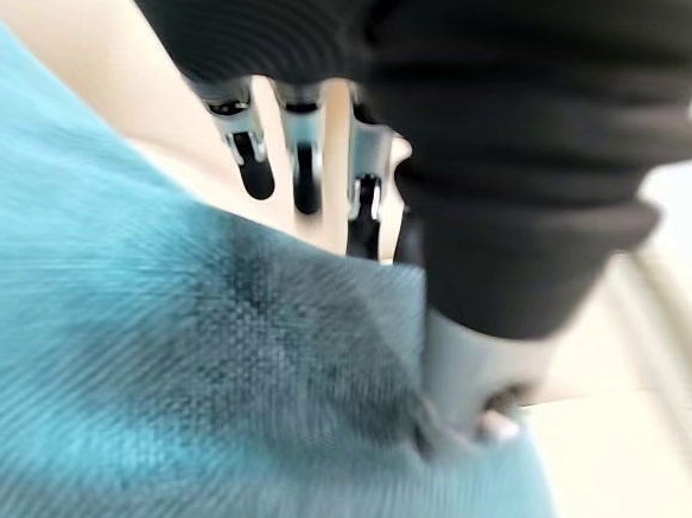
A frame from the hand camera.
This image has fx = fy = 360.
**Question:** Pick the nearer of the spot at pixel x=347, y=68 and the spot at pixel x=334, y=500. Tell me briefly.
**Answer:** The spot at pixel x=347, y=68 is nearer.

**Question:** Could you check which is nearer to the camera, the spot at pixel x=247, y=7 or the spot at pixel x=395, y=423? Tell me briefly.
**Answer:** The spot at pixel x=247, y=7 is closer to the camera.

**Question:** Looking at this photo, what's the depth of the spot at pixel x=462, y=157 in cm? Tell me briefly.
**Answer:** Roughly 5.8 cm from the viewpoint.

**Question:** What's the 3D distance the spot at pixel x=247, y=7 to the spot at pixel x=462, y=157 in cm? Tell me briefly.
**Answer:** 4.5 cm or so.

**Question:** dist the spot at pixel x=395, y=423 to the spot at pixel x=334, y=500 in cm? Tell me briefly.
**Answer:** About 3.4 cm, straight-line.

**Question:** Estimate how far from the lens the spot at pixel x=487, y=479 is. Answer in cm. Tell me briefly.
**Answer:** Somewhere near 12.6 cm.

